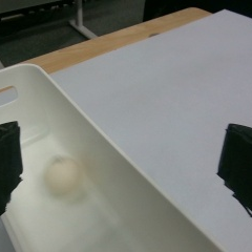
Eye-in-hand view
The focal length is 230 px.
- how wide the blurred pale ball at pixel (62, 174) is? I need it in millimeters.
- 41 millimeters
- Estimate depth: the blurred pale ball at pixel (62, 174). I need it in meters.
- 0.250 meters
